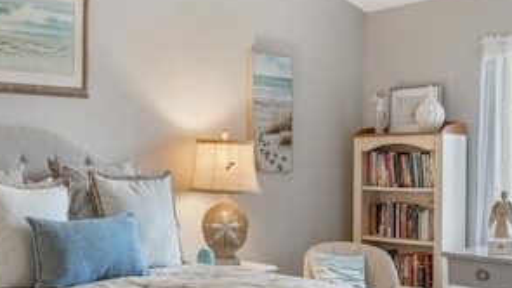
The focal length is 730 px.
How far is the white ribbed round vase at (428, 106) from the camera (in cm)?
470.7
